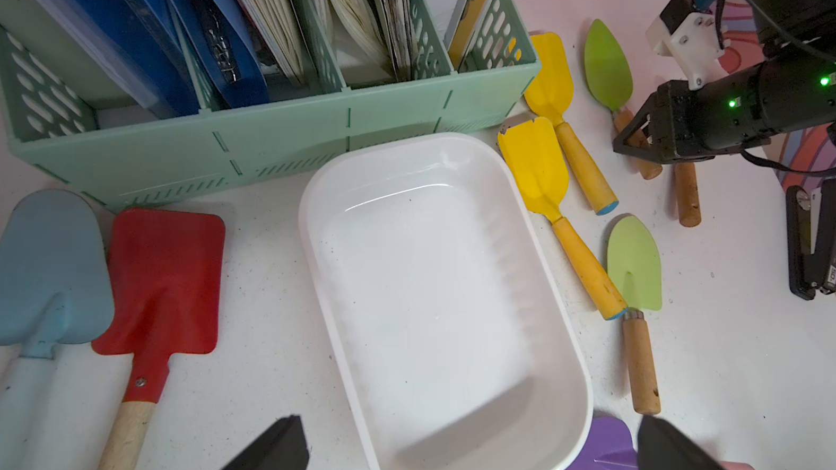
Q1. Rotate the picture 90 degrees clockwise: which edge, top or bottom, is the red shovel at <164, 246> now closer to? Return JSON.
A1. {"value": "top"}

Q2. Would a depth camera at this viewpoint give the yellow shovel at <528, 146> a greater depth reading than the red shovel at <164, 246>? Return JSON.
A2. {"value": "yes"}

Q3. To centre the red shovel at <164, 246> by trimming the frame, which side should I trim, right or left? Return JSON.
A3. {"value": "right"}

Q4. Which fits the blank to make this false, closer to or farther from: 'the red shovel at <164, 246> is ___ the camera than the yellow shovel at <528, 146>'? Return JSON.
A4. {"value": "farther from"}

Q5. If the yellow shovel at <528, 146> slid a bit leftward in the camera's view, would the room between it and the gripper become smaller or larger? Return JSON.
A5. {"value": "smaller"}

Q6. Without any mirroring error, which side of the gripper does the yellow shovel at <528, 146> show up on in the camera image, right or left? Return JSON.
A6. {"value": "right"}

